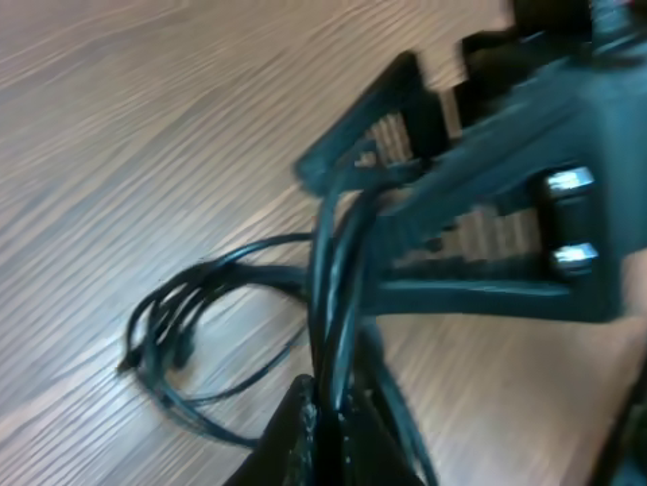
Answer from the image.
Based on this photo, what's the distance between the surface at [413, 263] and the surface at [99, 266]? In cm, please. Straight line: 29.0 centimetres.
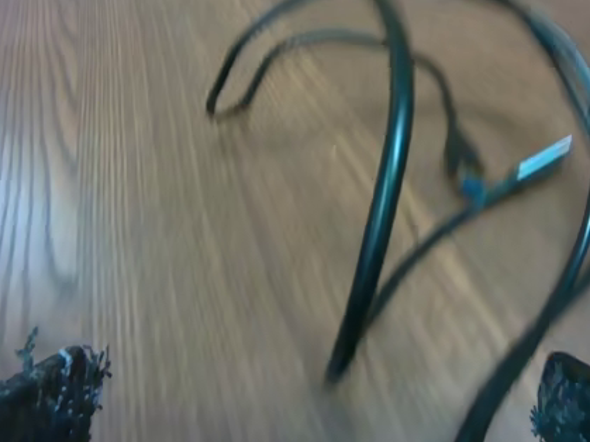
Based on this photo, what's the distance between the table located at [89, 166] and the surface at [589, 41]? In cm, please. Straight line: 32.4 centimetres.
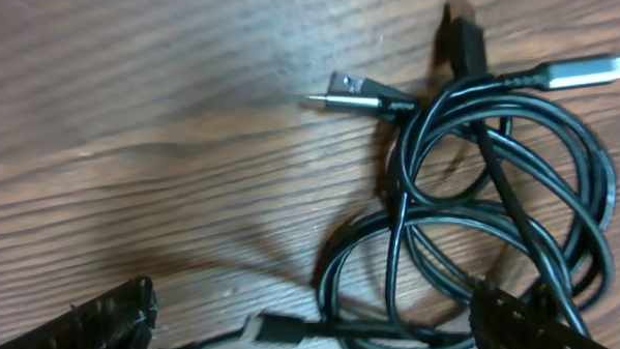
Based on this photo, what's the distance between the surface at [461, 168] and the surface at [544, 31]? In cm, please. Straight line: 7.7 centimetres.
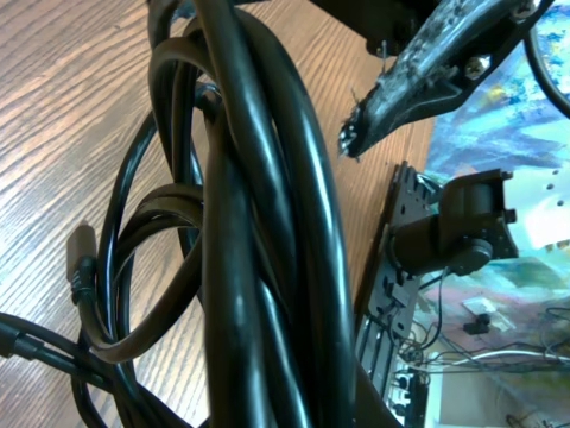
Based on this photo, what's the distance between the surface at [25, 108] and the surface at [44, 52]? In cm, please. Straight line: 5.7 centimetres.
